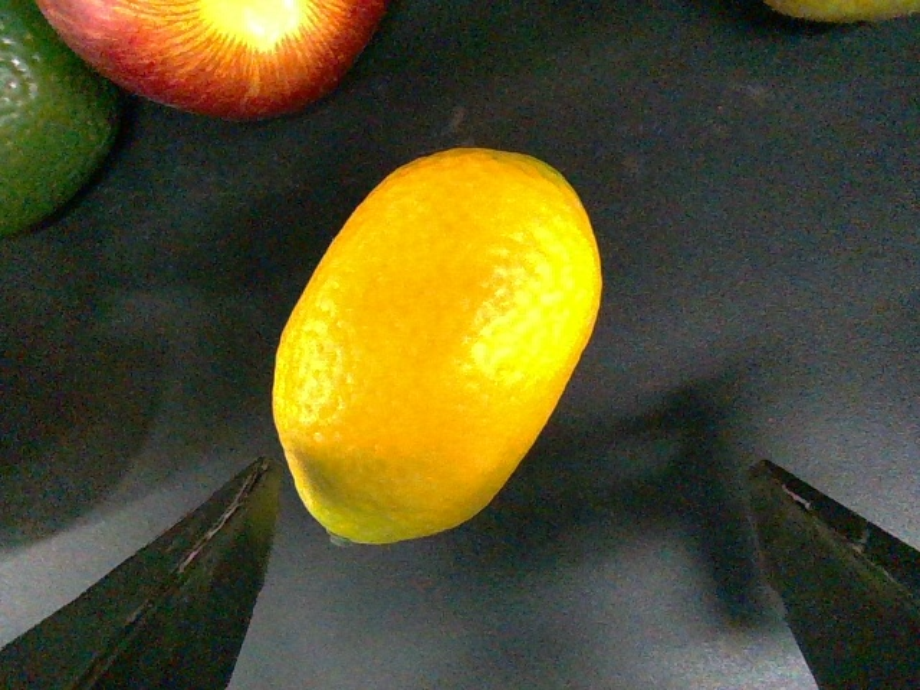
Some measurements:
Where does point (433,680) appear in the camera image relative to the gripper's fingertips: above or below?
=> Below.
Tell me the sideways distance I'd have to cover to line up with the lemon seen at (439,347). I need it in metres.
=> Left 0.011 metres.
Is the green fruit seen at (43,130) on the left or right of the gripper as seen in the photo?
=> Left.
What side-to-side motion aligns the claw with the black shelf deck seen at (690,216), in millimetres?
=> Right 46 millimetres.
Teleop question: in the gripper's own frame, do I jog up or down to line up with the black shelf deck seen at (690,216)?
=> Up.
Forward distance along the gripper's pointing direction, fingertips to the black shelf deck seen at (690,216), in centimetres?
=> 5.6 centimetres.
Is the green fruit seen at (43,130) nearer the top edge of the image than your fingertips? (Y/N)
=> Y.
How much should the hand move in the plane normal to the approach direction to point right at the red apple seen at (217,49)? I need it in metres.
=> Left 0.054 metres and up 0.066 metres.
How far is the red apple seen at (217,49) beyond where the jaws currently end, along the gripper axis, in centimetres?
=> 4.5 centimetres.
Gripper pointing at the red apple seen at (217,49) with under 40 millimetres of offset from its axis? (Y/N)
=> N.
